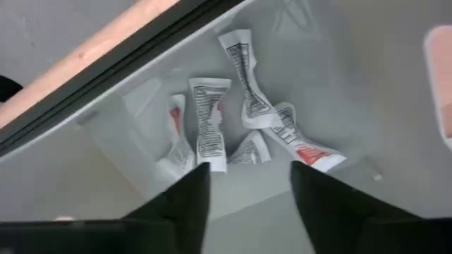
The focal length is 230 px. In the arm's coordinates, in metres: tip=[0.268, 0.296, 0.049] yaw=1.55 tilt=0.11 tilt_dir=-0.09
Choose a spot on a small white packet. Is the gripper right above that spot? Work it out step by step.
Small white packet: at (259, 115)
Going straight down, the gripper lands at: (244, 127)
Gap right in the picture ~ 0.010 m
Gap up in the picture ~ 0.009 m
Picture right, in the arm's axes = (cos(yaw), sin(yaw)) = (cos(1.55), sin(1.55)) = (0.021, 1.000)
Picture up, in the arm's axes = (-sin(yaw), cos(yaw)) = (-1.000, 0.021)
Move = gap right * picture right + gap up * picture up = 0.010 * (0.021, 1.000) + 0.009 * (-1.000, 0.021) = (-0.009, 0.010) m
Target = tip + move = (0.268, 0.296) + (-0.009, 0.010) = (0.259, 0.306) m
Distance to move = sqrt((-0.009)**2 + 0.010**2) = 0.013 m
Lined up (within 0.02 m)? 0.013 < 0.02, so yes
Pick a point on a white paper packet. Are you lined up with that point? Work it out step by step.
White paper packet: at (251, 154)
Going straight down, the gripper lands at: (244, 127)
Gap right in the picture ~ 0.005 m
Gap up in the picture ~ -0.021 m
Picture right, in the arm's axes = (cos(yaw), sin(yaw)) = (cos(1.55), sin(1.55)) = (0.021, 1.000)
Picture up, in the arm's axes = (-sin(yaw), cos(yaw)) = (-1.000, 0.021)
Move = gap right * picture right + gap up * picture up = 0.005 * (0.021, 1.000) + (-0.021) * (-1.000, 0.021) = (0.021, 0.005) m
Target = tip + move = (0.268, 0.296) + (0.021, 0.005) = (0.289, 0.301) m
Distance to move = sqrt(0.021**2 + 0.005**2) = 0.022 m
Lined up (within 0.02 m)? 0.022 >= 0.02, so no
